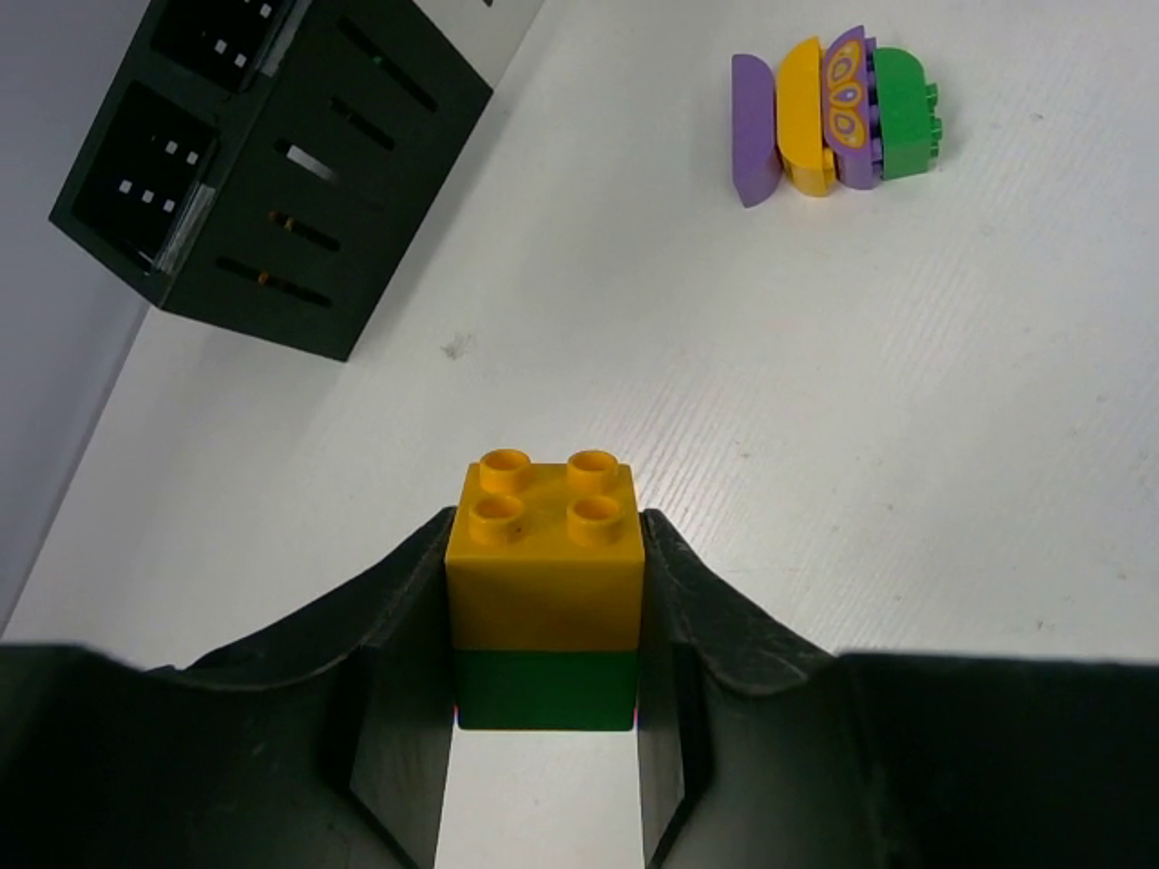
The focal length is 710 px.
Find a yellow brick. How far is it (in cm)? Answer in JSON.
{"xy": [545, 553], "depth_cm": 10.9}
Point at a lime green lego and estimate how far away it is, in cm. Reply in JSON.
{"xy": [908, 100], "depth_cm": 29.8}
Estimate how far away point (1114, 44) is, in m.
0.297
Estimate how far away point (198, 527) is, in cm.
48.1
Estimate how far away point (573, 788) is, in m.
0.361
